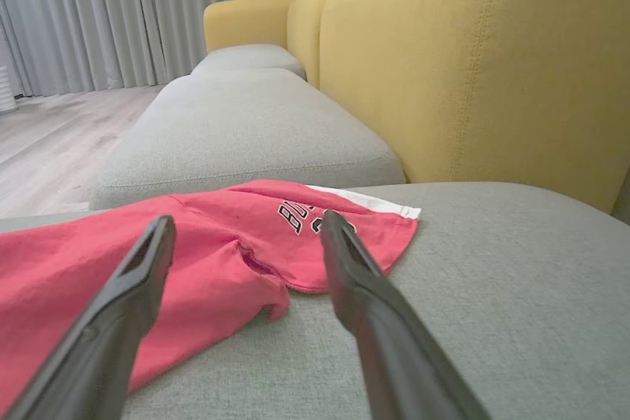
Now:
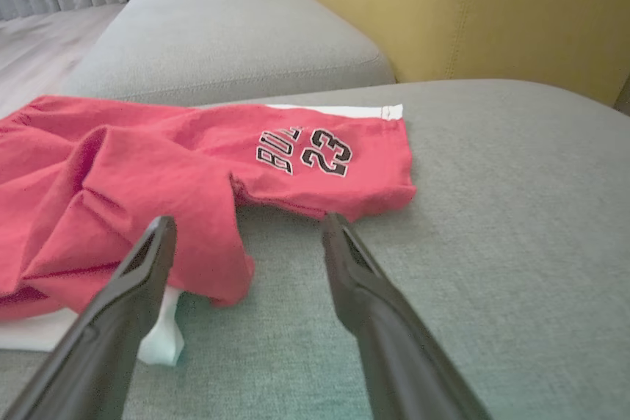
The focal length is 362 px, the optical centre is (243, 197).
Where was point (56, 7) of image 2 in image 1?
[91, 87]
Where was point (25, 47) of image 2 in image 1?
[59, 122]
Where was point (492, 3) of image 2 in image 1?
[489, 115]
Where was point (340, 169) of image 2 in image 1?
hidden
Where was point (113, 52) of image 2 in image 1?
[148, 141]
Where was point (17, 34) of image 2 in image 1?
[53, 109]
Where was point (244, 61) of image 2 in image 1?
[265, 155]
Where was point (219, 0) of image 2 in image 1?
[243, 96]
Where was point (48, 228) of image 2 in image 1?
hidden
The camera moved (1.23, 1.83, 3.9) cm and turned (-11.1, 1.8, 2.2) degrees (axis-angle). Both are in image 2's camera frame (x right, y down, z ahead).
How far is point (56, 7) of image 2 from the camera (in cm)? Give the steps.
In image 1: (91, 87)
Lens distortion: small
With the camera's turn undone = (91, 87) rotated by (11.1, -1.8, -2.2) degrees = (58, 9)
Parallax in x = 58 - 56 = 2 px, too small to triangulate
Depth by eye: about 322.9 cm
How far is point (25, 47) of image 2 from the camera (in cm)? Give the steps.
In image 1: (59, 122)
Lens distortion: small
With the camera's turn undone = (59, 122) rotated by (11.1, -1.8, -2.2) degrees = (28, 51)
Parallax in y = 51 - 47 = 4 px, too small to triangulate
Depth by eye: about 226.7 cm
